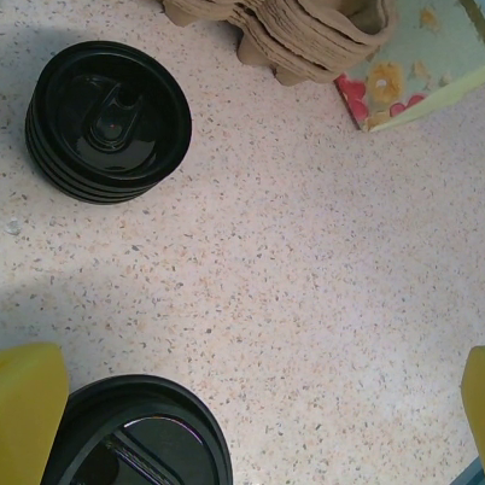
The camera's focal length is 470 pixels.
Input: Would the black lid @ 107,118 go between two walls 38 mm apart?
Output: No.
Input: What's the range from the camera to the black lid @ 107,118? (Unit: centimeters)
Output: 27.9
